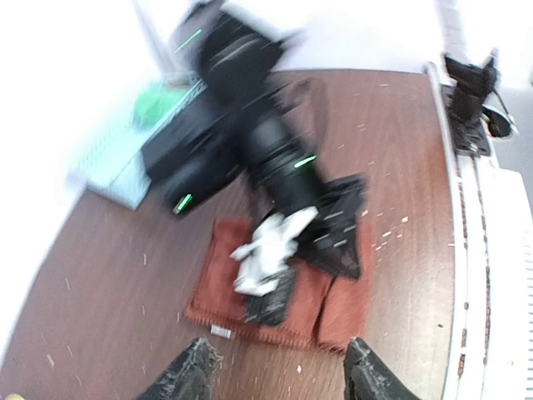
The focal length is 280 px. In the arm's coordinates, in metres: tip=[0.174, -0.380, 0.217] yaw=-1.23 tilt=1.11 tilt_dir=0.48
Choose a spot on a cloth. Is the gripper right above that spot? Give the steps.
Cloth: pixel (328, 308)
Going straight down, the gripper lands at: (329, 378)
Error right in the image ≈ 0.005 m
Error up in the image ≈ 0.072 m
Image right, in the arm's axes = (cos(yaw), sin(yaw)) = (cos(-1.23), sin(-1.23)) = (0.334, -0.942)
Image up, in the arm's axes = (-sin(yaw), cos(yaw)) = (0.942, 0.334)
Move = error right × image right + error up × image up = 0.005 × (0.334, -0.942) + 0.072 × (0.942, 0.334) = (0.069, 0.019) m
New position = tip + move = (0.174, -0.380) + (0.069, 0.019) = (0.243, -0.361) m
Distance to move = √(0.069² + 0.019²) = 0.072 m
Lined up (within 0.02 m)? 0.072 ≥ 0.02, so no
